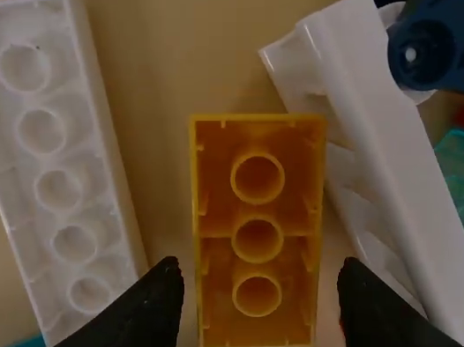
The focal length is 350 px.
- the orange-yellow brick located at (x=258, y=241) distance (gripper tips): 0.6 inches
